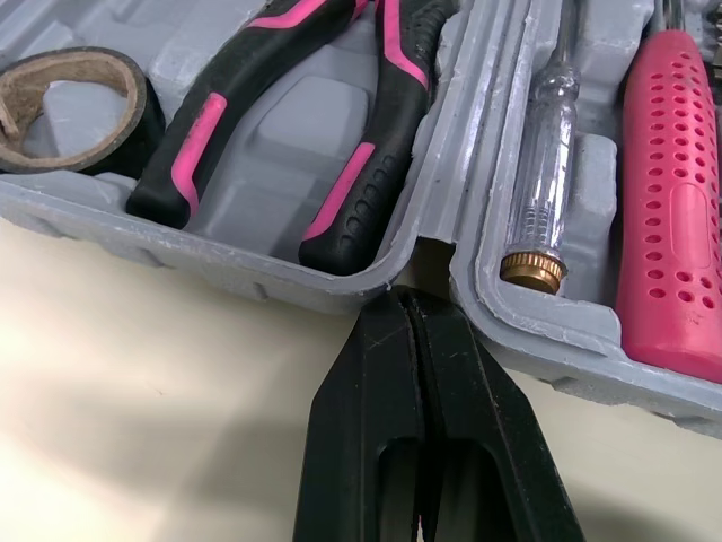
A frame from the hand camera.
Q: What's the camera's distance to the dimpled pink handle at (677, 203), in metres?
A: 0.094
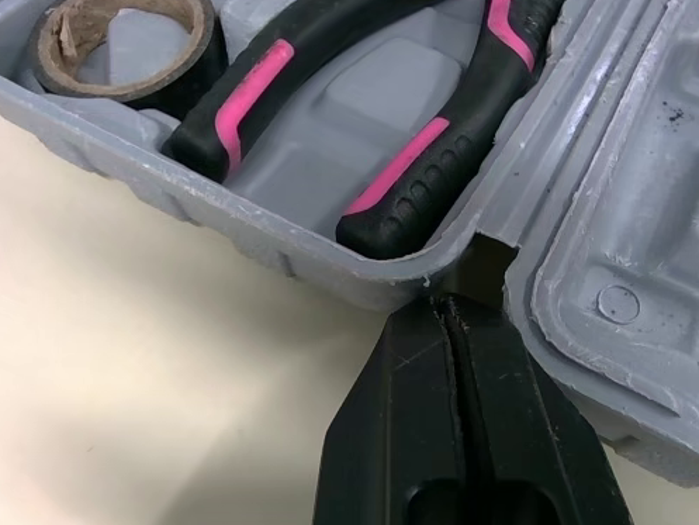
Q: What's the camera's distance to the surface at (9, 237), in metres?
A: 0.117
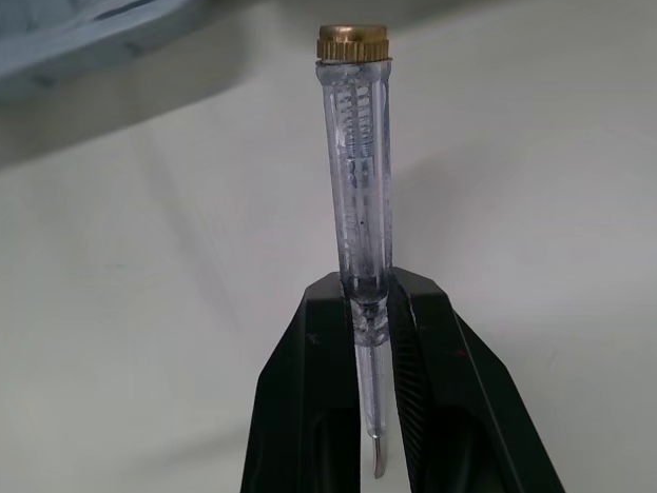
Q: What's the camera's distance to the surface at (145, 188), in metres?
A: 0.119
